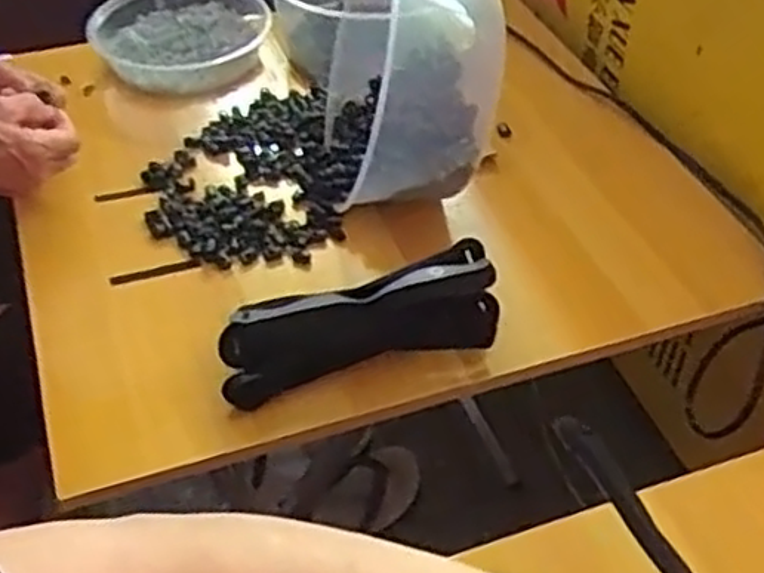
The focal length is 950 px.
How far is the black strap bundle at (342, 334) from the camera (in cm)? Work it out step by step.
Endpoints: (217, 350), (496, 277)
Real span ≈ 21.5 cm
Apparent span = sqrt((496 - 217)^2 + (350 - 277)^2) = 288 px
Distance = focal length * real span / apparent span = 950 * 21.5 / 288 = 70.9 cm
